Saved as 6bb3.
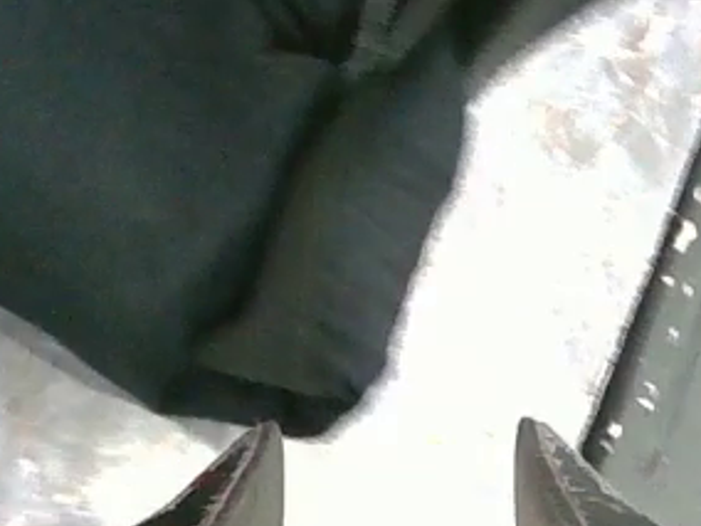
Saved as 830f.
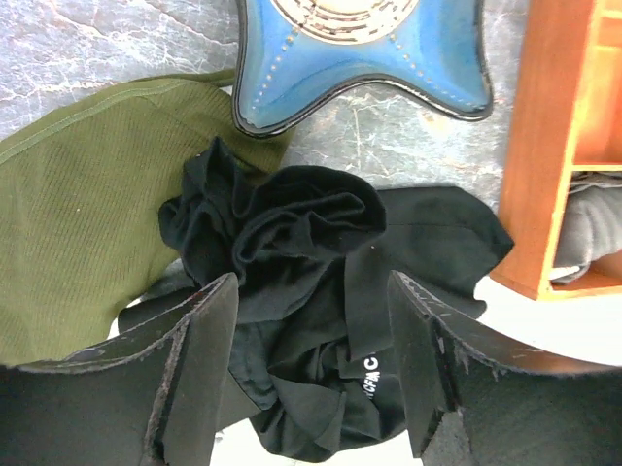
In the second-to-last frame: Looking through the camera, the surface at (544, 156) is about 27.3 cm away.
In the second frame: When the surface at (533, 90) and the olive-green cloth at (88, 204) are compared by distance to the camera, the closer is the olive-green cloth at (88, 204).
